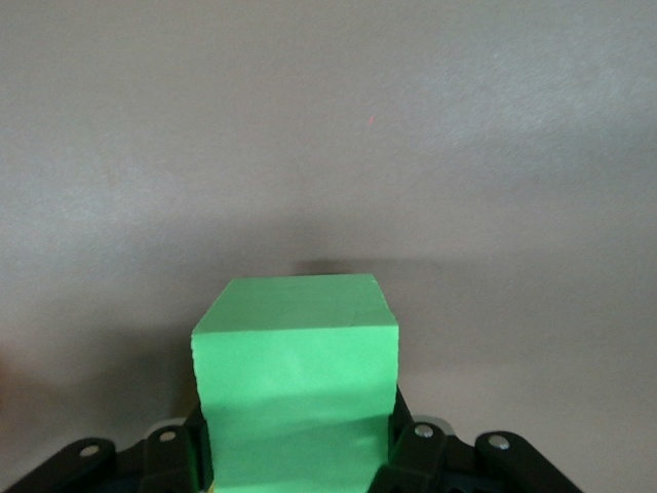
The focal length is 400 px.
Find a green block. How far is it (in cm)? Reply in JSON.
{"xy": [295, 353], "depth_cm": 11.5}
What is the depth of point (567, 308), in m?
0.203
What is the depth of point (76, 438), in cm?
23.1
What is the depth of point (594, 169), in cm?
19.0
